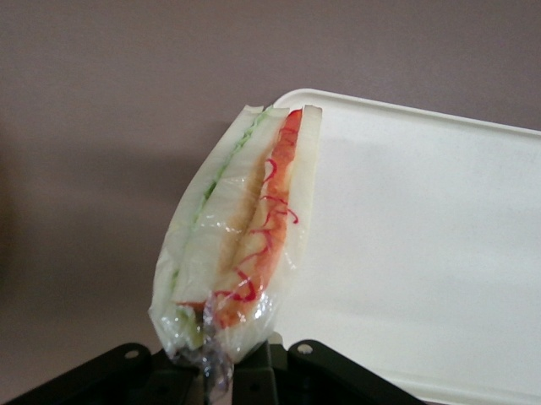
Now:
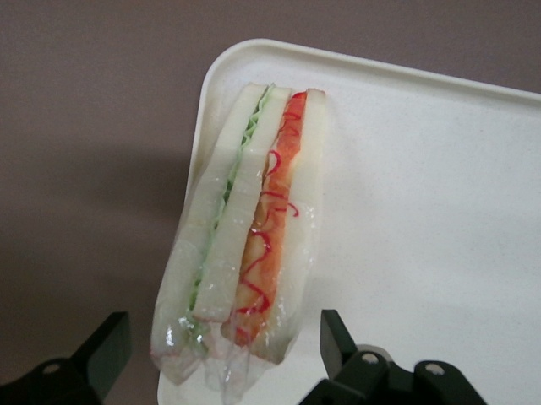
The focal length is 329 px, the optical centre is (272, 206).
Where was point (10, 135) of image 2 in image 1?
[122, 157]
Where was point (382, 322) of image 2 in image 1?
[390, 284]
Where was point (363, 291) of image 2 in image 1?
[377, 262]
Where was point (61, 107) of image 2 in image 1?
[160, 136]
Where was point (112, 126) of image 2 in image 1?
[196, 149]
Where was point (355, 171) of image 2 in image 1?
[371, 178]
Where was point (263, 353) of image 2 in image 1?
moved
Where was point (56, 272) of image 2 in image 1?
[153, 254]
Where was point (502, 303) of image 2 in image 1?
[474, 268]
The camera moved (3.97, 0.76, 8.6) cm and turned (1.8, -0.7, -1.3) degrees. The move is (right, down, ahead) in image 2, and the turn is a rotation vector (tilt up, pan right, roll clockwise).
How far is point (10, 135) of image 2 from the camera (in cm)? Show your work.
In image 1: (122, 157)
Lens distortion: small
With the camera's turn undone = (122, 157) rotated by (-1.8, 0.7, 1.3) degrees = (128, 164)
Disparity in x = 128 - 10 = 118 px
Pixels from centre = 128 - 272 = -144 px
Depth = (focal length × move right - pixels from centre × move ahead) / disparity = (329 × 3.97 - (-144) × 8.6) / 118 = (1306.13 - (-1238.4)) / 118 = 2544.53 / 118 = 21.6 cm
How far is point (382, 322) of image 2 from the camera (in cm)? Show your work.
In image 1: (390, 284)
Lens distortion: small
With the camera's turn undone = (390, 284) rotated by (-1.8, 0.7, 1.3) degrees = (394, 298)
Disparity in y = 298 - 322 = -24 px
Pixels from centre = 298 - 206 = 92 px
Depth = (focal length × move down - pixels from centre × move ahead) / disparity = (329 × 0.76 - 92 × 8.6) / (-24) = (250.04 - 791.2) / (-24) = -541.16 / (-24) = 22.5 cm
